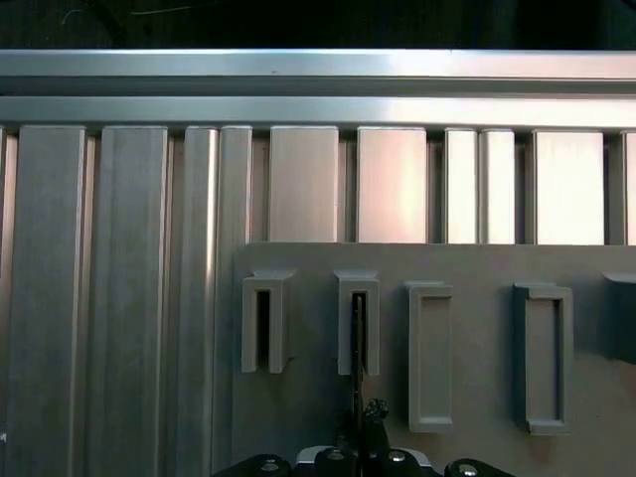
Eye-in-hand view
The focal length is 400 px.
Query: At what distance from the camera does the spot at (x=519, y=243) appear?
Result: 16.9 centimeters
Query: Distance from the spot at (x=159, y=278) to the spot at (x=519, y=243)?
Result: 15.9 centimeters
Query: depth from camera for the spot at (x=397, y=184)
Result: 17.5 centimeters
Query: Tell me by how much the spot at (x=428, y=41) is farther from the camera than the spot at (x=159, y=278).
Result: 79.2 centimeters
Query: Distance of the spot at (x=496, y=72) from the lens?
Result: 17.5 centimeters
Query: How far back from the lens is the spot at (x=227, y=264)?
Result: 17.6 centimeters
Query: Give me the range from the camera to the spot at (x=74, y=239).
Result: 17.8 centimeters
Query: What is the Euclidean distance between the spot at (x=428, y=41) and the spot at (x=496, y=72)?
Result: 92.1 centimeters
